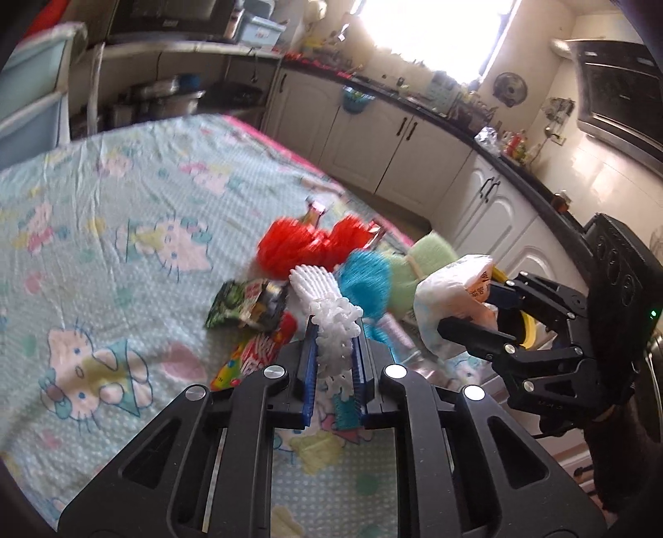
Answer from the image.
front-most of the surface at <447, 116>, the surface at <313, 434>: the surface at <313, 434>
straight-line distance the surface at <286, 145> to the surface at <139, 315>: 1578 millimeters
deeper object, the surface at <139, 315> vs the surface at <269, 171>: the surface at <269, 171>
closer to viewer the surface at <535, 358> vs the surface at <286, 145>: the surface at <535, 358>
the surface at <388, 463> depth from viewpoint: 163 millimeters
the surface at <388, 463> → the surface at <447, 116> length: 2032 millimeters
